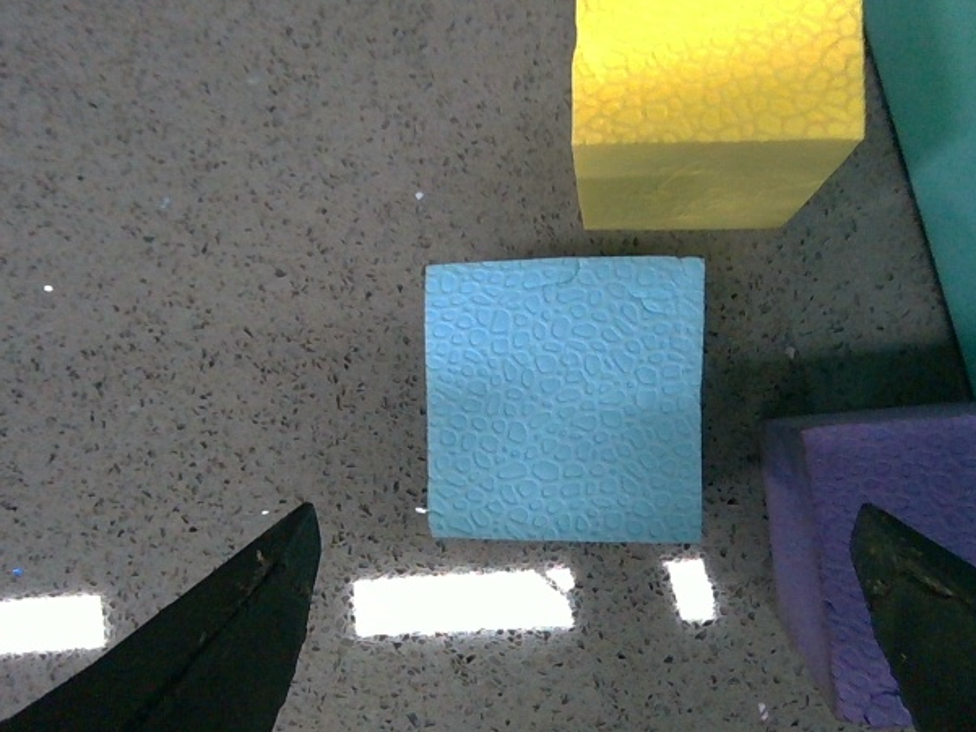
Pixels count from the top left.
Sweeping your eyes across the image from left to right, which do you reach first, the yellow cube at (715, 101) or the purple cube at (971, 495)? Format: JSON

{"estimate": "the yellow cube"}

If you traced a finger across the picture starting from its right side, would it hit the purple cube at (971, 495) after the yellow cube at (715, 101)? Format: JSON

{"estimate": "no"}

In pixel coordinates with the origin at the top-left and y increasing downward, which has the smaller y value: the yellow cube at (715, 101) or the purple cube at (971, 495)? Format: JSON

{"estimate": "the yellow cube"}

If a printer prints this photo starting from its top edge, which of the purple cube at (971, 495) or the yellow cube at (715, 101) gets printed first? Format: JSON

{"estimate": "the yellow cube"}

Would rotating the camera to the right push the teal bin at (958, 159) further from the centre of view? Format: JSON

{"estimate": "no"}

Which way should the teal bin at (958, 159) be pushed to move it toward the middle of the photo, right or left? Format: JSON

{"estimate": "left"}

